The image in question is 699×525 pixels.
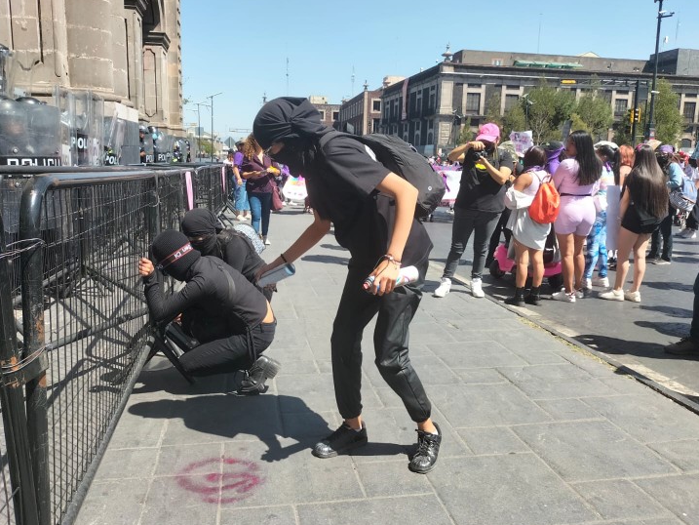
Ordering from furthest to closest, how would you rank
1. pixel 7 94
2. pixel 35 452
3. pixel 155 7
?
pixel 155 7
pixel 7 94
pixel 35 452

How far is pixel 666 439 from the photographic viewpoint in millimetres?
3369

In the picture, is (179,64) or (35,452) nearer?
(35,452)

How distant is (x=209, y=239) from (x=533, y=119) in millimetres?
66512

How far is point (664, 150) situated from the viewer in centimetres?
934

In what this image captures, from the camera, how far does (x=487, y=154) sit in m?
6.67

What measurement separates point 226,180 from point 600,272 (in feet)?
33.6

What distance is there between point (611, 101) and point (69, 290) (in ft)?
280

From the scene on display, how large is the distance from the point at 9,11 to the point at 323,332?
29.5 feet

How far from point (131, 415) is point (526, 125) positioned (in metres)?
66.5

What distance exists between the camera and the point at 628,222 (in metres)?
6.53

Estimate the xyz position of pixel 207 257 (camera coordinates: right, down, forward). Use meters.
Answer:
(-0.93, -0.04, 3.79)

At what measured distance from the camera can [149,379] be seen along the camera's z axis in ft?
13.7

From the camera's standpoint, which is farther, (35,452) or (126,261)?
(126,261)

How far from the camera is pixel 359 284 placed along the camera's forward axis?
292cm

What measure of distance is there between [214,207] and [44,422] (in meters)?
9.22

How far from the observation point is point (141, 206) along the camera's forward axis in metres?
3.79

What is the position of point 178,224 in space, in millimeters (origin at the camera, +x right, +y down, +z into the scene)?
(-1659, -366, 5618)

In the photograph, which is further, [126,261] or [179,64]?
[179,64]

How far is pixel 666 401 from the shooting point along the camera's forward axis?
3910 mm

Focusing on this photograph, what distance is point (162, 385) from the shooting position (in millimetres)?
4049

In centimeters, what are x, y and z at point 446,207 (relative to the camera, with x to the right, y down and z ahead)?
(298, -171, 1795)

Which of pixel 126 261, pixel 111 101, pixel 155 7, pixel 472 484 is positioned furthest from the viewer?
pixel 155 7
